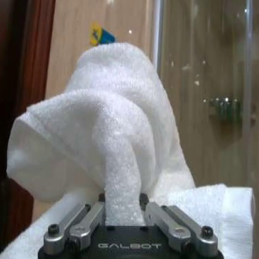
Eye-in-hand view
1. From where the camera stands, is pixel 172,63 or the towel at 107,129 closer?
the towel at 107,129
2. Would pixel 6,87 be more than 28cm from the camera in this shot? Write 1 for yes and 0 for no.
1
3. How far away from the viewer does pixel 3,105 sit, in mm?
616mm
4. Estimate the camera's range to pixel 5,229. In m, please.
0.544m
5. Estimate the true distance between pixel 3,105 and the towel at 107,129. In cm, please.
56.3cm
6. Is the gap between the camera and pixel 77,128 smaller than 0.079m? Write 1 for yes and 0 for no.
0
